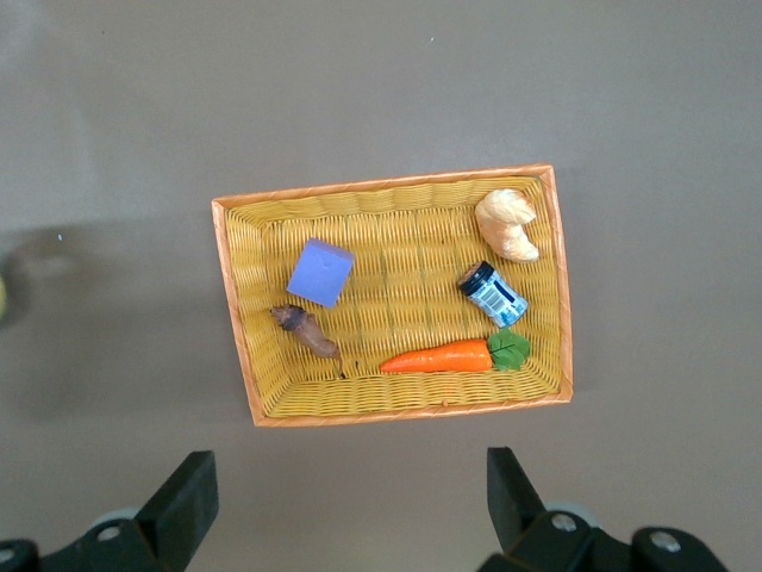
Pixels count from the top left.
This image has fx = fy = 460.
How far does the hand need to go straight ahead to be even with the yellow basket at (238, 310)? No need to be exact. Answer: about 0.38 m
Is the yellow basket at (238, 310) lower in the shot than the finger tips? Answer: no
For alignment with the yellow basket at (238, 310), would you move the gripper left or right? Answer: left
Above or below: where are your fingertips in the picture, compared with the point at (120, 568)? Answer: above
